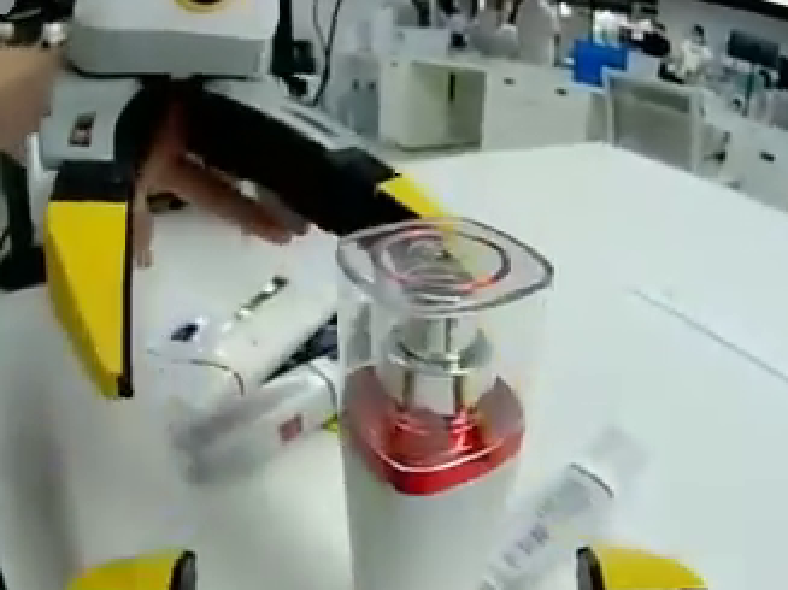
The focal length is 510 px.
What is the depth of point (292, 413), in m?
0.268
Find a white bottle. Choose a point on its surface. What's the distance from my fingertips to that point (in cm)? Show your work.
Where the fingertips would meet: at (428, 538), depth ≈ 12.8 cm
White bottle: at (290, 405), depth ≈ 26.9 cm
Ahead = object depth - fingertip depth = 26.9 - 12.8 = 14.1 cm
Right of the fingertips ≈ -6.2 cm
Down from the fingertips ≈ -1.5 cm
Straight-line distance = sqrt(ahead^2 + right^2 + down^2) = sqrt(14.1^2 + (-6.2)^2 + (-1.5)^2) = 15.5 cm
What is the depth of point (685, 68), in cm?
437.6
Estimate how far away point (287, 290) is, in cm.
40.3
